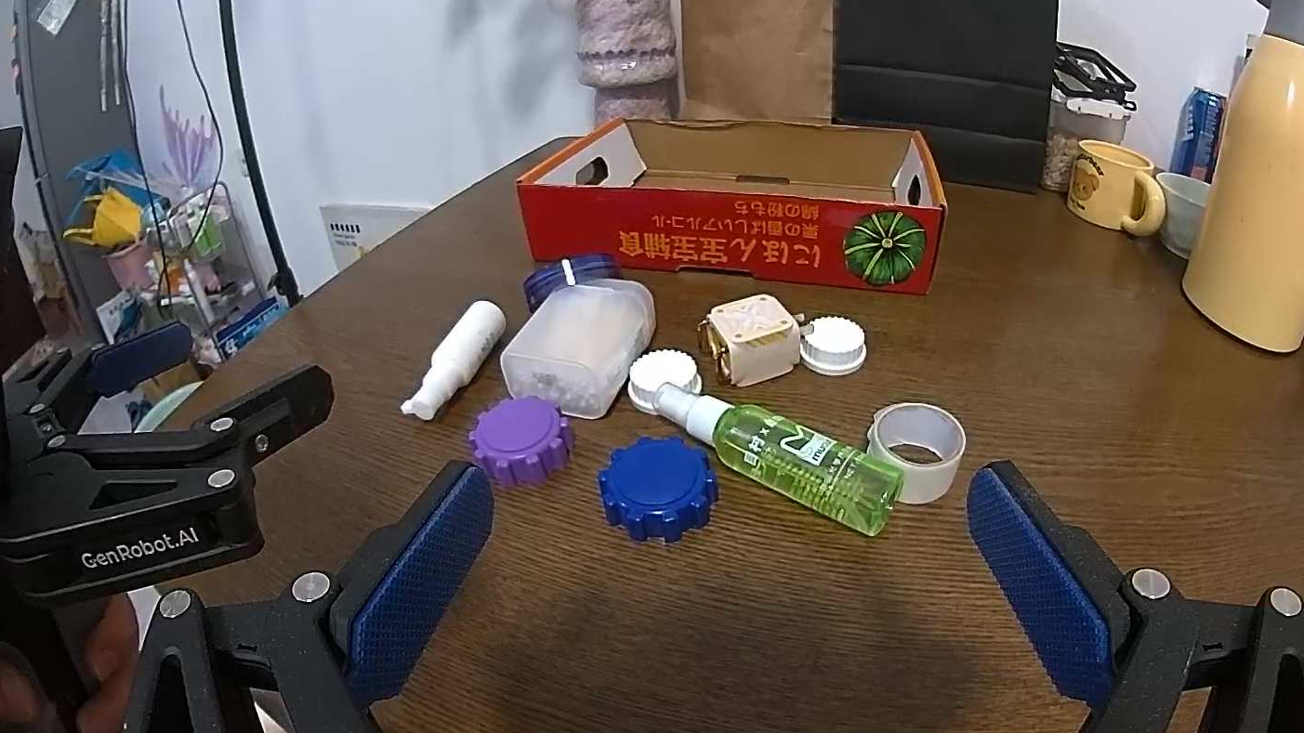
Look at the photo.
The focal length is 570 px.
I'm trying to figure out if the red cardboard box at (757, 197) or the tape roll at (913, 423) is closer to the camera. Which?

The tape roll.

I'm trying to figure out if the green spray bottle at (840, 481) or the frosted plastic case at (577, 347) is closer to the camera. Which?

The green spray bottle.

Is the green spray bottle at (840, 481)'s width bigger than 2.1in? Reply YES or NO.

NO

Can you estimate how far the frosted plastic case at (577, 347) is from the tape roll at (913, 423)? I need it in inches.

Roughly 7.0in.

